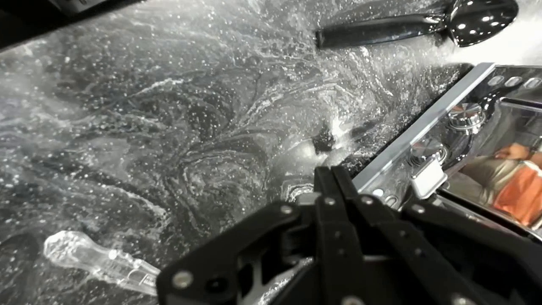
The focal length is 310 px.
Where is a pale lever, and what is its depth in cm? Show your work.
Pixel: (427, 178)
Endpoints: (413, 190), (441, 167)
Size in the image = sqrt((441 - 413)^2 + (190 - 167)^2) = 36 px
True size ≈ 3.1 cm
Distance from the camera = focal length * true size / size in the image = 310 * 3.1 / 36 = 26.7 cm
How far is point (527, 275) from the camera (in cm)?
8.9
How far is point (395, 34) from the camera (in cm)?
28.8
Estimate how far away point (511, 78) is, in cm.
32.0
